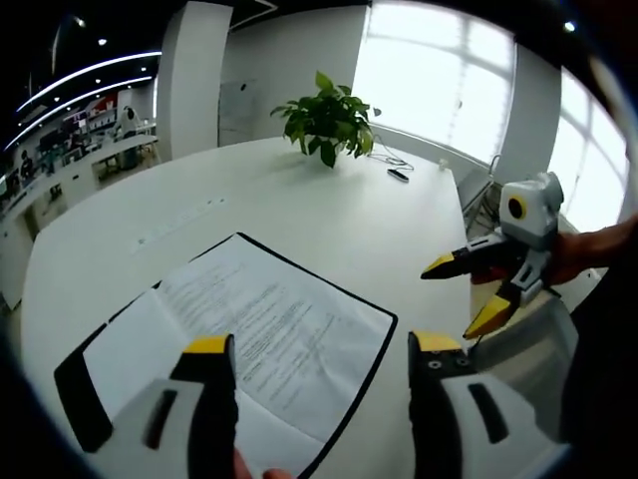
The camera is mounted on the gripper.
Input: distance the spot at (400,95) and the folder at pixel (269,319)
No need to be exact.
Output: roughly 244 centimetres
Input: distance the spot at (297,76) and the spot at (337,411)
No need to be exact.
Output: roughly 295 centimetres
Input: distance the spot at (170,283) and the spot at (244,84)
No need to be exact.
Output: roughly 325 centimetres
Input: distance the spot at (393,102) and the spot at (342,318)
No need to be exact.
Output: roughly 239 centimetres
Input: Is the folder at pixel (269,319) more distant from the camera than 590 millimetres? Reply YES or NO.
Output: NO
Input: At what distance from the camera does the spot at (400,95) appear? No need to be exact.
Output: The camera is 177 centimetres from the spot at (400,95).
